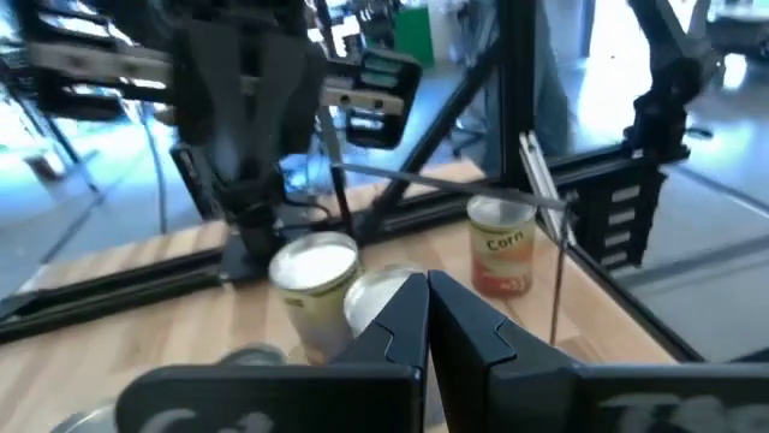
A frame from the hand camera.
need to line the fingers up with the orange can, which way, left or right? right
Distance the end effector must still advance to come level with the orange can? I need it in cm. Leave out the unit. 22.7
